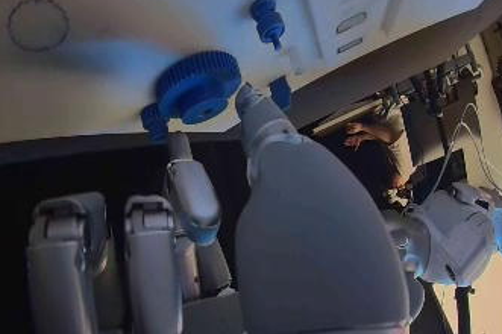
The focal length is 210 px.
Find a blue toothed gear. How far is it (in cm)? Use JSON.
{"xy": [196, 88], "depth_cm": 12.1}
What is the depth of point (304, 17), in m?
0.107
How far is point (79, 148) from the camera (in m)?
0.164
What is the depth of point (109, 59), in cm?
8.2
